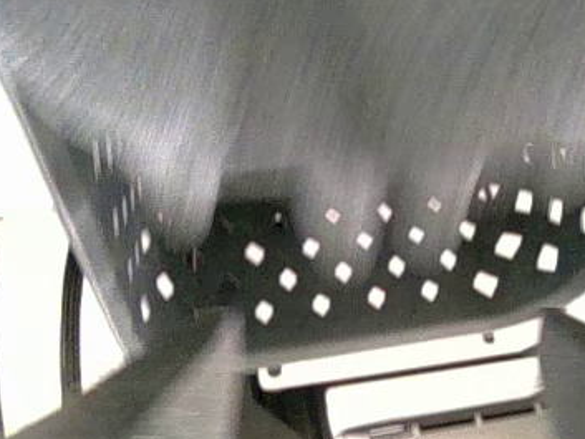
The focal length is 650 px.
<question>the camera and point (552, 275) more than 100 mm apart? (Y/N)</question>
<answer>Y</answer>
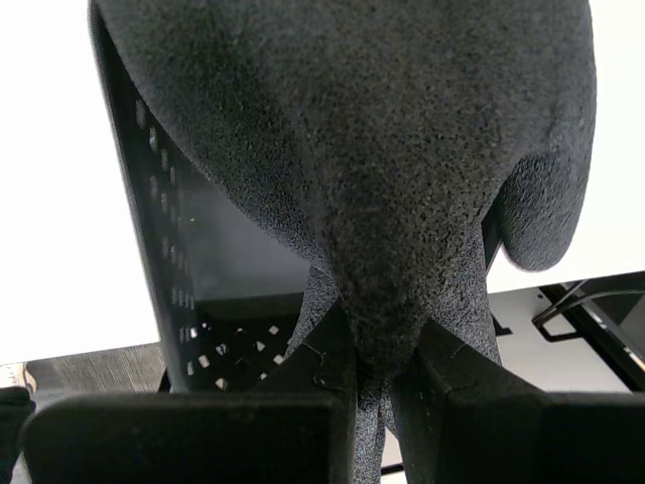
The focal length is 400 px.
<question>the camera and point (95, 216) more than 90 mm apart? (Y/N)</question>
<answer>Y</answer>
